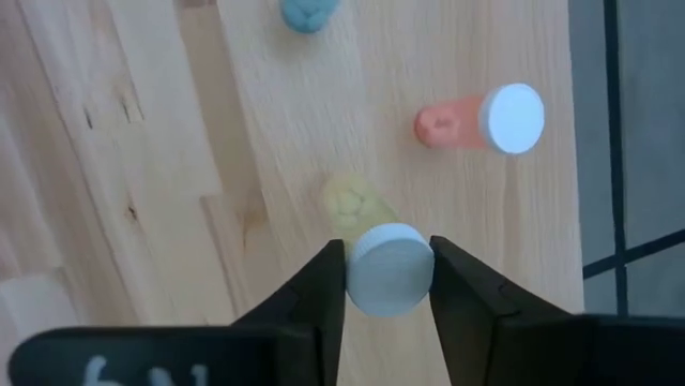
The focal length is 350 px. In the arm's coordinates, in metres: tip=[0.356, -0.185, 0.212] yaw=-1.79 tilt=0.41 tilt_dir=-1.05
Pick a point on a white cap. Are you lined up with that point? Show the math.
White cap: pixel (390, 267)
Spot straight below the gripper: (381, 255)
Error right in the picture ≈ -0.003 m
Error up in the picture ≈ 0.001 m
Picture right, in the arm's axes = (cos(yaw), sin(yaw)) = (cos(-1.79), sin(-1.79)) = (-0.217, -0.976)
Picture up, in the arm's axes = (-sin(yaw), cos(yaw)) = (0.976, -0.217)
Move = error right * picture right + error up * picture up = -0.003 * (-0.217, -0.976) + 0.001 * (0.976, -0.217) = (0.002, 0.003) m
New position = tip + move = (0.356, -0.185) + (0.002, 0.003) = (0.358, -0.182) m
Distance to move = sqrt(0.002^2 + 0.003^2) = 0.004 m
Lined up (within 0.02 m)? 0.004 < 0.02, so yes
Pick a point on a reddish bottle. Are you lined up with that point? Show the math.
Reddish bottle: pixel (444, 124)
Spot straight below the gripper: (381, 255)
Error right in the picture ≈ 0.055 m
Error up in the picture ≈ 0.048 m
Picture right, in the arm's axes = (cos(yaw), sin(yaw)) = (cos(-1.79), sin(-1.79)) = (-0.217, -0.976)
Picture up, in the arm's axes = (-sin(yaw), cos(yaw)) = (0.976, -0.217)
Move = error right * picture right + error up * picture up = 0.055 * (-0.217, -0.976) + 0.048 * (0.976, -0.217) = (0.035, -0.064) m
New position = tip + move = (0.356, -0.185) + (0.035, -0.064) = (0.391, -0.249) m
Distance to move = sqrt(0.035^2 + (-0.064)^2) = 0.073 m
Lined up (within 0.02 m)? 0.073 >= 0.02, so no
